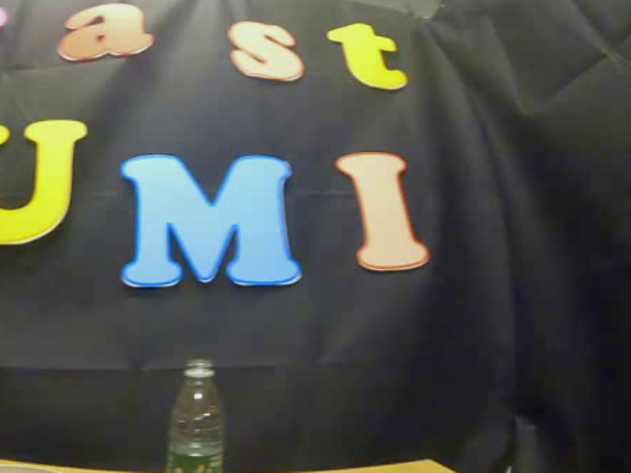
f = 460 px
> How far away does the point at (202, 382) sit from the point where this was shot? Roughly is fine.
19 inches.
> The point at (217, 269) — depth? Roughly is fine.
33 inches.
> which one closer to camera, the point at (214, 176) or the point at (211, 418)?
The point at (211, 418).
